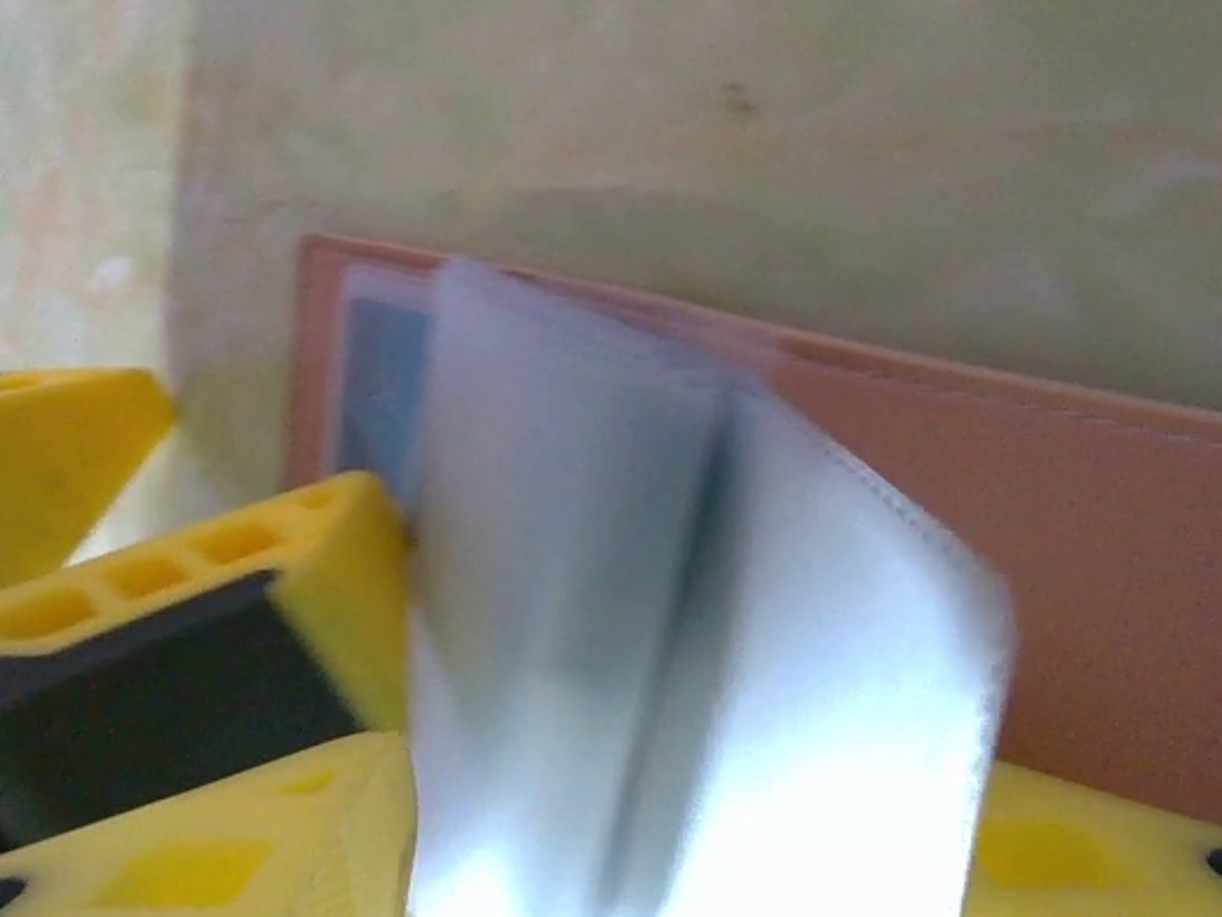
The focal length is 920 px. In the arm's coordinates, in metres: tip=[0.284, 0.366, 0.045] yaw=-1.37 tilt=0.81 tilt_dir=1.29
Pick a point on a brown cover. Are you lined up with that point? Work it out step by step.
Brown cover: at (1162, 535)
Where the gripper would land if lowered straight down: (717, 710)
Offset right in the image ≈ 0.043 m
Offset up in the image ≈ 0.024 m
Image right, in the arm's axes = (cos(yaw), sin(yaw)) = (cos(-1.37), sin(-1.37)) = (0.199, -0.980)
Image up, in the arm's axes = (-sin(yaw), cos(yaw)) = (0.980, 0.199)
Move = offset right × image right + offset up × image up = 0.043 × (0.199, -0.980) + 0.024 × (0.980, 0.199) = (0.032, -0.037) m
New position = tip + move = (0.284, 0.366) + (0.032, -0.037) = (0.316, 0.329) m
Distance to move = √(0.032² + (-0.037)²) = 0.049 m
Lined up (within 0.02 m)? 0.049 ≥ 0.02, so no
